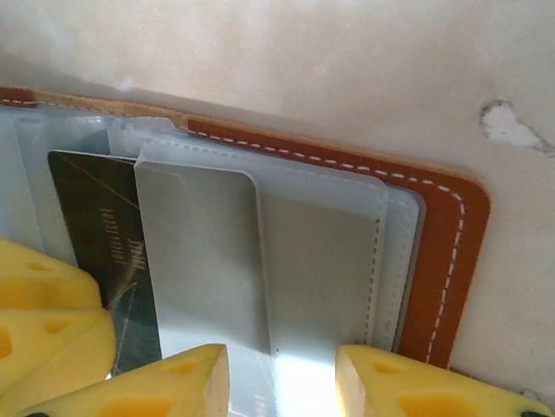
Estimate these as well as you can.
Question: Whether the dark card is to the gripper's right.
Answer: Nope

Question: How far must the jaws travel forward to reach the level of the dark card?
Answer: That'd be 0.9 inches.

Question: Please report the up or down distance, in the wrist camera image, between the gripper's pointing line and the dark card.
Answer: Jog 1.2 inches up.

